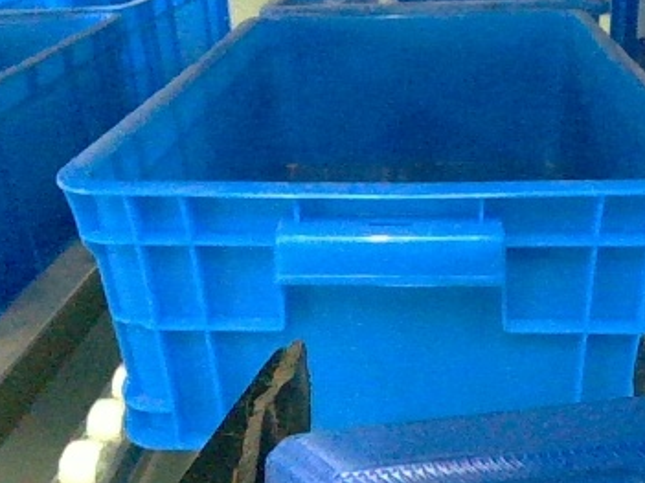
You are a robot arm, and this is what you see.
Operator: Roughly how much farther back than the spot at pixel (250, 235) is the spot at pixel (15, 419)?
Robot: 5.7 in.
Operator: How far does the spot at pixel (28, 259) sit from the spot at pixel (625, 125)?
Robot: 17.7 in.
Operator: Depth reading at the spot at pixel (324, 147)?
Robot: 29.9 in.
